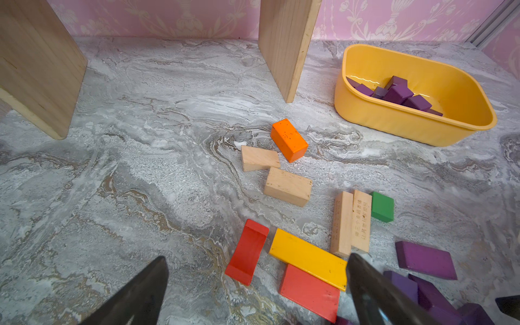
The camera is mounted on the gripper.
### How long would the red block be if I held it up to a ruler? A rough figure will do.
Around 6 cm

### Do you think the red block or the yellow storage bin is closer to the camera?
The red block

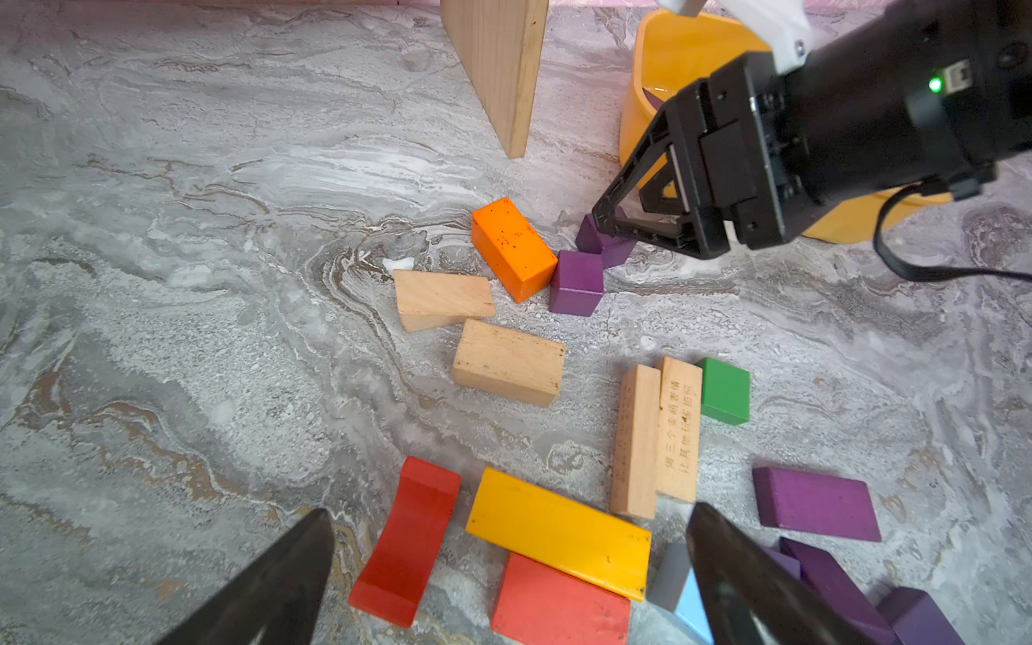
### How long would the yellow block near (557, 533) be if I held it up to a ruler? A rough figure will do.
Around 9 cm

### Do you think the purple brick or the yellow block near (557, 533) is closer to the camera?
The yellow block

